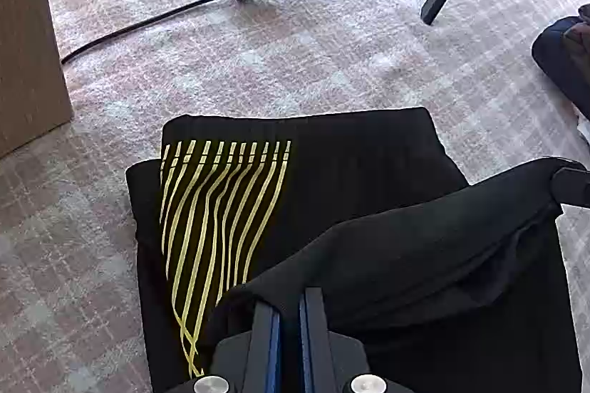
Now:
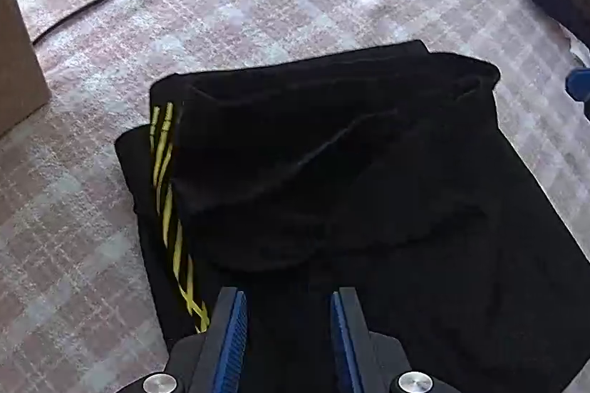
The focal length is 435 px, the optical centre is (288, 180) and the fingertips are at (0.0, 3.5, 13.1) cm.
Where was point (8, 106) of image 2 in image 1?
[32, 119]
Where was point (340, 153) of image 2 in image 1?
[336, 209]
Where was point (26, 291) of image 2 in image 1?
[27, 293]
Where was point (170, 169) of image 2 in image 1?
[177, 204]
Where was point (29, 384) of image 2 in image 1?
[16, 377]
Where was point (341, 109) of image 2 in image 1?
[343, 166]
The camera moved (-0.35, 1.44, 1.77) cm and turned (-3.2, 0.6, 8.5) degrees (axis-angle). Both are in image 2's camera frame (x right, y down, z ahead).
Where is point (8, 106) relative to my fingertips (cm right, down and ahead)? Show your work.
Same point in image 1: (32, 119)
Lens distortion: too large to triangulate
Estimated depth ≈ 17.9 cm
Right of the camera ≈ -13.7 cm
Down from the camera ≈ -3.6 cm
Offset = (right, down, depth) − fingertips = (-13.7, -3.6, 17.9) − (0.0, 3.5, 13.1) = (-13.7, -7.1, 4.8) cm
Would closing now pinch that exact spot? no
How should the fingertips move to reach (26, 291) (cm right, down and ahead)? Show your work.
Same point in image 1: (27, 293)
Lens distortion: large, but it mostly cancels out here
Without the rotation = (27, 293) rotated by (3.2, -0.6, -8.5) degrees = (42, 305)
Disparity in x = 42 − 26 = 16 px
Pixels from centre = 42 − 288 = -246 px
Depth = (focal length × move right − pixels from centre × move ahead) ÷ disparity = (435 × (-0.35) − (-246) × 1.77) ÷ 16 = (-152.25 − (-435.42)) ÷ 16 = 283.17 ÷ 16 = 17.7 cm
Right of the camera ≈ -12.6 cm
Down from the camera ≈ 5.4 cm
Offset = (right, down, depth) − fingertips = (-12.6, 5.4, 17.7) − (0.0, 3.5, 13.1) = (-12.6, 1.9, 4.6) cm
Would closing now pinch that exact spot? no
